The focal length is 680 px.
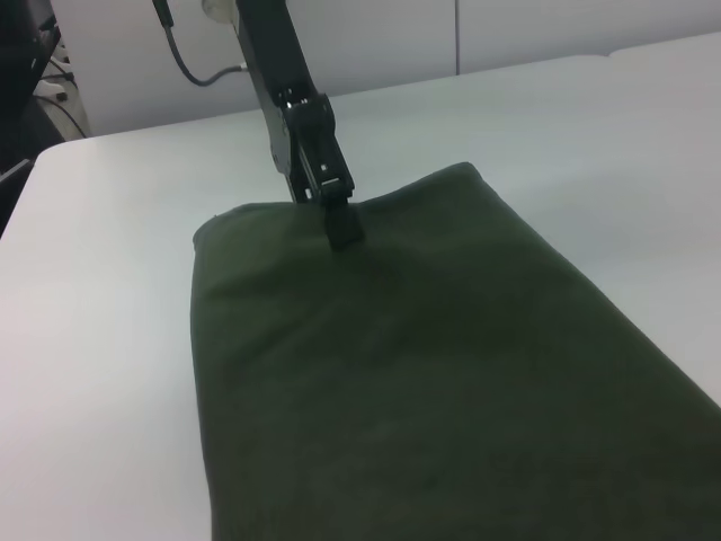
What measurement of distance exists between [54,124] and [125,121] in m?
0.998

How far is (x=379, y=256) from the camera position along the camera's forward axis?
1.344ft

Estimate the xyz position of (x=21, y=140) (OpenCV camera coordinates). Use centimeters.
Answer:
(-73.3, -28.1, 146.4)

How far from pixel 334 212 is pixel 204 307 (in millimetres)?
92

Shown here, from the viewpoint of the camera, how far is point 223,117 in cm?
69.4

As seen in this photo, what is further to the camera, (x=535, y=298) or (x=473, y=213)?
(x=473, y=213)

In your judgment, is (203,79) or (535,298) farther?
(203,79)

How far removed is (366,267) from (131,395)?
0.477 ft

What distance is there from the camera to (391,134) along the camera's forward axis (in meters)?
0.614

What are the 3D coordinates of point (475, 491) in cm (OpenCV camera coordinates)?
(4.2, 8.5, 26.6)

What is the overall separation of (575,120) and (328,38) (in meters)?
0.280

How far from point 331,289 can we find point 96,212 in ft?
0.792

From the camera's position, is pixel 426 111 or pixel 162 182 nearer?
pixel 162 182

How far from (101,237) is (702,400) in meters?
0.397

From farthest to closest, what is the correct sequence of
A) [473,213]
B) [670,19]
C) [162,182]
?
[670,19] → [162,182] → [473,213]

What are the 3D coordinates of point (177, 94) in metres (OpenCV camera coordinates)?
(-0.199, -0.188, 0.722)

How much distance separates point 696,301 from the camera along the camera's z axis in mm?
359

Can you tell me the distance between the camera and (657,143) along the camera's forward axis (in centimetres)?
53.7

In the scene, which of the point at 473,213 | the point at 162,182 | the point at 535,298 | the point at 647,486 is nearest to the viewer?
the point at 647,486

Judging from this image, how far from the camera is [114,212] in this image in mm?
527

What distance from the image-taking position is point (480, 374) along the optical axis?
324 mm

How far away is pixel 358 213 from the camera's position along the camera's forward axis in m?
0.454

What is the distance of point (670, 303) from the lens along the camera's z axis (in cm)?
35.9
